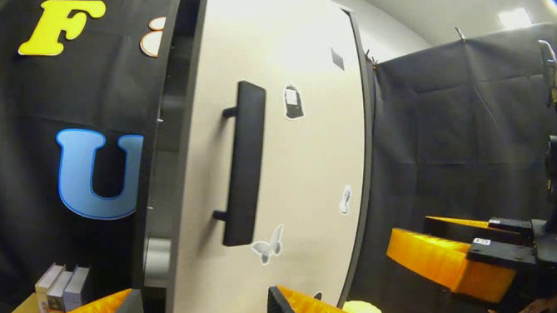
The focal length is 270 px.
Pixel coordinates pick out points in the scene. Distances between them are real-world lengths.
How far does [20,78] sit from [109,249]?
70.9 cm

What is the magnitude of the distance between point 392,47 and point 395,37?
18.3 cm

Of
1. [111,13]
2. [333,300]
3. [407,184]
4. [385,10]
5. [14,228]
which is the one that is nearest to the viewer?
[333,300]

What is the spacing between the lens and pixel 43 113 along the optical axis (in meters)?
0.562

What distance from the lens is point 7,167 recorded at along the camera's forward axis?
0.478m

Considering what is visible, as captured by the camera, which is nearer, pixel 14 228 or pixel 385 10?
pixel 14 228

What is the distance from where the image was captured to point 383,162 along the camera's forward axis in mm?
1303

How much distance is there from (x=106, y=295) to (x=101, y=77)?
0.815m

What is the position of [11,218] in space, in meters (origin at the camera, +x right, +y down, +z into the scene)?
(-0.773, 0.212, 0.468)

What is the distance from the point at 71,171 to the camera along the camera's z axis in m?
0.601

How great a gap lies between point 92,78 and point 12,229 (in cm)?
61.9

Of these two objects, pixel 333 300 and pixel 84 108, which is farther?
pixel 84 108

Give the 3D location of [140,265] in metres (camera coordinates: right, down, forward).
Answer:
(-0.175, 0.168, 0.290)

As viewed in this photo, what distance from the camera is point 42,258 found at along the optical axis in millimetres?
512

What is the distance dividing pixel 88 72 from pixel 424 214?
1493 mm

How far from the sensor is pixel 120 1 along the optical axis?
725mm

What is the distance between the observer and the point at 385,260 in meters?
1.161

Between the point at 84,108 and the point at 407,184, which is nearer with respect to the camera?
the point at 84,108

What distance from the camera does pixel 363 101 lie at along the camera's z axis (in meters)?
0.470

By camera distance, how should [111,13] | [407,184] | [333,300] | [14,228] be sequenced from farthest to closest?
[407,184] > [111,13] > [14,228] > [333,300]

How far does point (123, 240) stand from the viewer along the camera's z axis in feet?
2.174

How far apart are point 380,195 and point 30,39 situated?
5.491 feet

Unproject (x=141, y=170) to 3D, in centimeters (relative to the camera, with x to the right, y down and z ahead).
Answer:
(-17.4, 2.0, 30.9)
